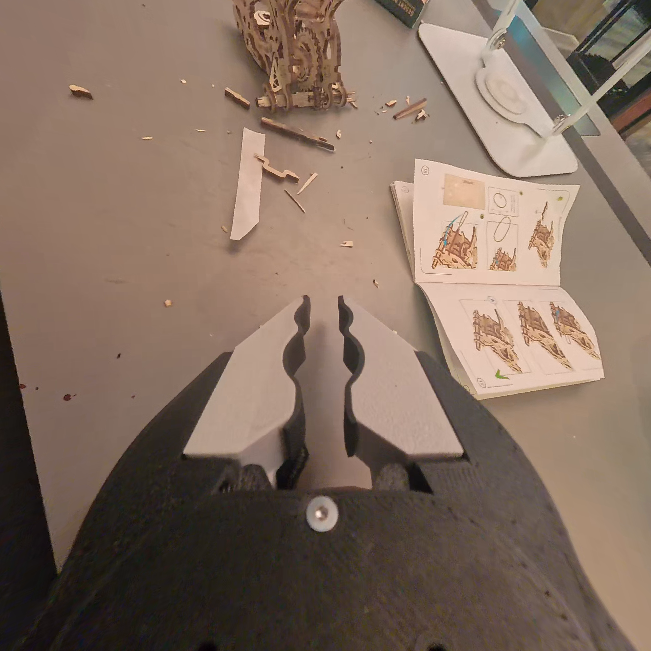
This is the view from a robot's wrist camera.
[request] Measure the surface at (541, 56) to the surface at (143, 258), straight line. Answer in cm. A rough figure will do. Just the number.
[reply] 66
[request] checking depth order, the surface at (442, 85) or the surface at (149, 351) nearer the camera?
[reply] surface at (149, 351)
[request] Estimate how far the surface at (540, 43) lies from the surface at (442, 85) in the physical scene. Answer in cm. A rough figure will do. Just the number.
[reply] 34
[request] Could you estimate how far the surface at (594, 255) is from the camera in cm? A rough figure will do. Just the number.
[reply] 30
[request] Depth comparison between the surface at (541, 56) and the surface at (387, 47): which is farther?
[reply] surface at (541, 56)
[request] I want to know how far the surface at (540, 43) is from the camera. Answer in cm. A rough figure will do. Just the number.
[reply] 46
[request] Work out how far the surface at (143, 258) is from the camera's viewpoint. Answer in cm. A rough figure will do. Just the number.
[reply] 14
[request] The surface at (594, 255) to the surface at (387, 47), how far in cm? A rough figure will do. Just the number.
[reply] 32
